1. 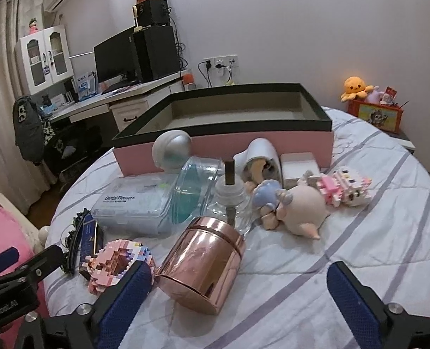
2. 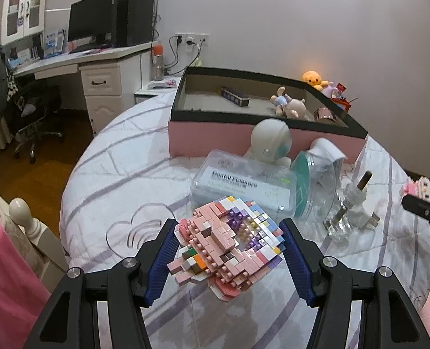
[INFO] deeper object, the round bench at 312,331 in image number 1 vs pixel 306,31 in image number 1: pixel 306,31 in image number 1
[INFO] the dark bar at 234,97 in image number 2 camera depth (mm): 366
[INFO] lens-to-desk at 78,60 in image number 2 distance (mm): 843
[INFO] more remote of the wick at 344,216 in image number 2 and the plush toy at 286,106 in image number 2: plush toy
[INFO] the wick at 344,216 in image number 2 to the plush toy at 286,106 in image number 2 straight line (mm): 221
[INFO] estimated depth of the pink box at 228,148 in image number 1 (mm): 253
